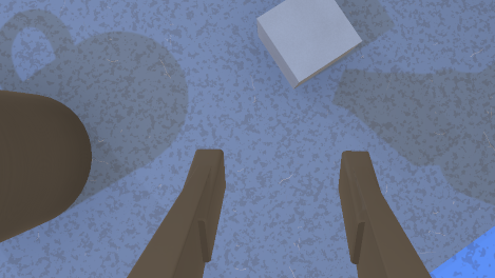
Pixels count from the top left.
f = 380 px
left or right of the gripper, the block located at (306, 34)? right
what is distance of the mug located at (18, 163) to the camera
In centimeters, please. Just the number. 16.4
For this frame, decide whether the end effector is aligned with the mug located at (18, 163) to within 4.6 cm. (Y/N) N
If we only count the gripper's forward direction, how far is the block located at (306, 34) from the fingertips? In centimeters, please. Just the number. 8.2
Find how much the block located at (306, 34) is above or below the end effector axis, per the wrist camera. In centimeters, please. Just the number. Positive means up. +2.5
